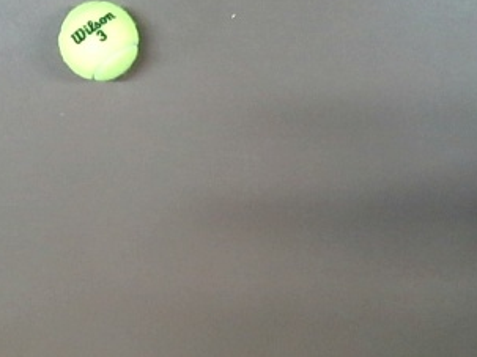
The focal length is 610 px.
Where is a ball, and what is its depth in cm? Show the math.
Pixel: (99, 36)
Opposite edges: (59, 41), (137, 41)
Span in the image = 137 - 59 = 78 px
Real span ≈ 6.7 cm
Depth = focal length × real span / span in the image = 610 × 6.7 / 78 = 52.4 cm
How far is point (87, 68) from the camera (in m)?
0.523
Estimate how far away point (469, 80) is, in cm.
56.9
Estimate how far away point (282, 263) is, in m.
0.608
